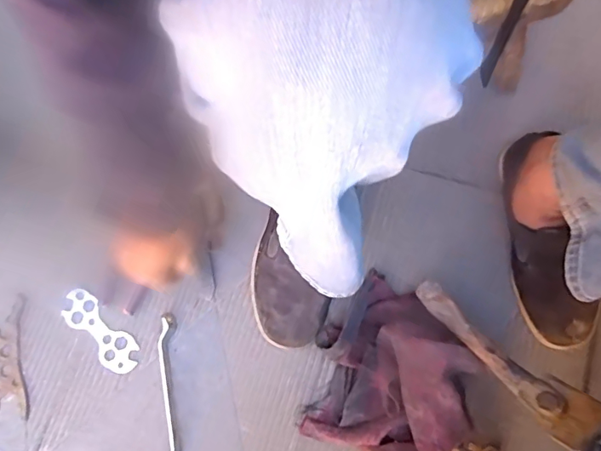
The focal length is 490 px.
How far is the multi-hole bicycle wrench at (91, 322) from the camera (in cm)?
61.1
